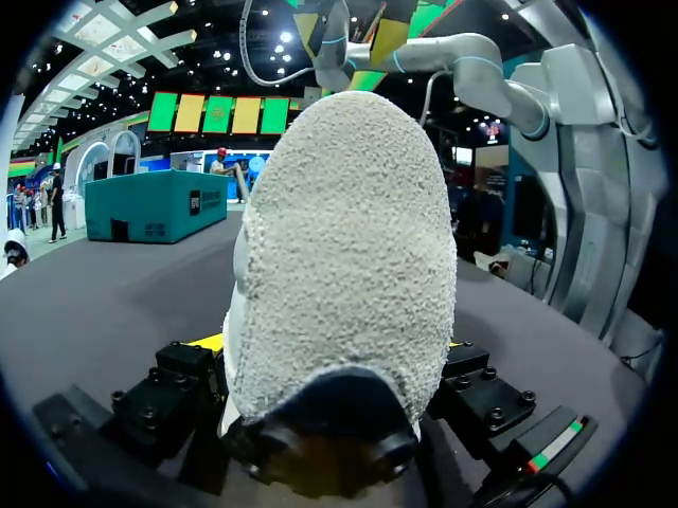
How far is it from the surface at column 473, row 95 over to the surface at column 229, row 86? 625.8 centimetres
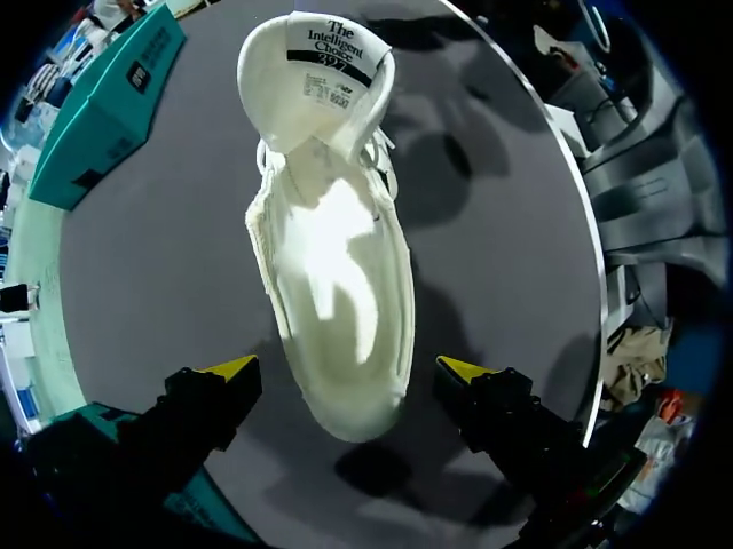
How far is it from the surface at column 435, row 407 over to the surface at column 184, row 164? 39.5 centimetres
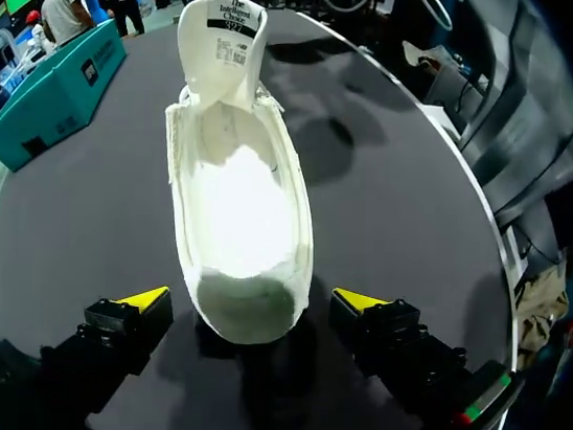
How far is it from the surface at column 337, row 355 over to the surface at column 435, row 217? 19.8 centimetres
